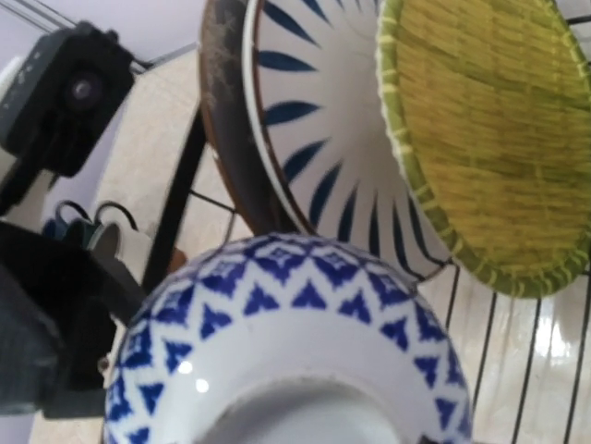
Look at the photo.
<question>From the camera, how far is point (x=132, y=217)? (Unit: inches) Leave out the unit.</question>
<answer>24.2</answer>
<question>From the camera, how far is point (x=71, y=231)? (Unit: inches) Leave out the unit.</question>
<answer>21.6</answer>
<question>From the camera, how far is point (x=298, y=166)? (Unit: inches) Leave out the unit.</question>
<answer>8.2</answer>
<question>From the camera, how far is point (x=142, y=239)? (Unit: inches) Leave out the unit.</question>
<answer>18.2</answer>
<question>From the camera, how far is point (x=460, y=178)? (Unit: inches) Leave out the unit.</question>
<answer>7.8</answer>
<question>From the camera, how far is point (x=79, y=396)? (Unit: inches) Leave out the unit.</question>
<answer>6.2</answer>
